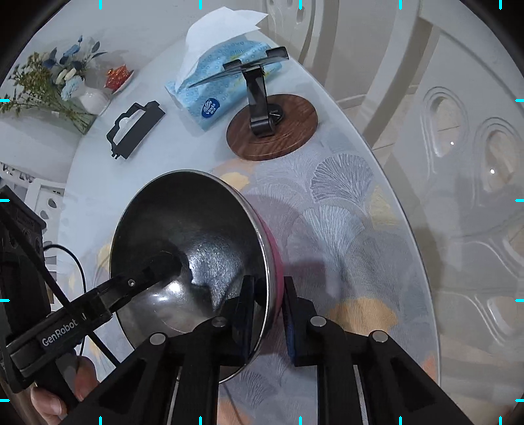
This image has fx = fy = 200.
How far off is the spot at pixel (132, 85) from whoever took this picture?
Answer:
41.0 centimetres
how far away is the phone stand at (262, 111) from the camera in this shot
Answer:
15.1 centimetres
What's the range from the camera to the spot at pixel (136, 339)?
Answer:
10.1 centimetres
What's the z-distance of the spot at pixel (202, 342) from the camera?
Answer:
6.4 centimetres
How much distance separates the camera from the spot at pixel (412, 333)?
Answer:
9.5 centimetres
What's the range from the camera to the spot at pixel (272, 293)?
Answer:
7.9 centimetres
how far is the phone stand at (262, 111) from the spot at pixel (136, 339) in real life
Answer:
20.1 centimetres
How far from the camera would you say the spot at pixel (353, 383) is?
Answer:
4.4 centimetres
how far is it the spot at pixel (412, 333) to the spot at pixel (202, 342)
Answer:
12.8 centimetres
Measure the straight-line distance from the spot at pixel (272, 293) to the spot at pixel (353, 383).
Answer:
4.7 centimetres
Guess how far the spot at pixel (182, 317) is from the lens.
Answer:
13.4 centimetres
